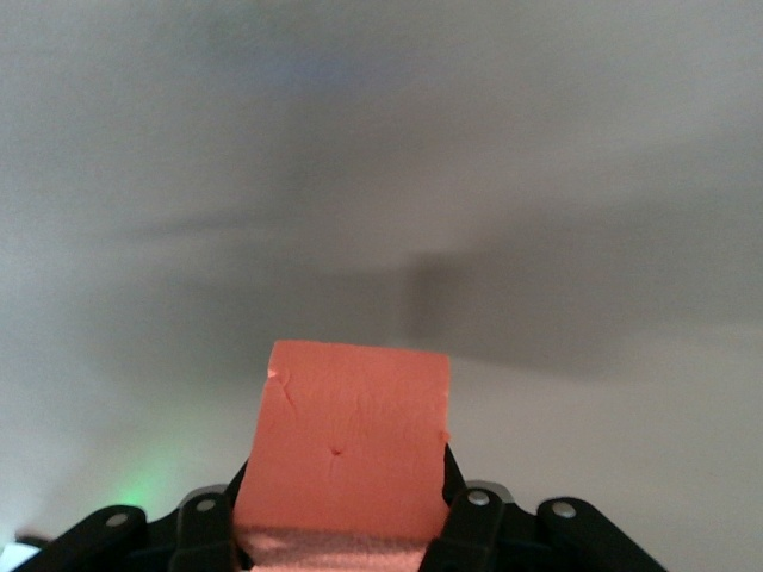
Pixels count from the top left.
The orange block is how far from the camera in millimetres? No need to be exact. 137mm
Could you tell me whether the orange block would fit into a gap 100mm wide? True or false? true
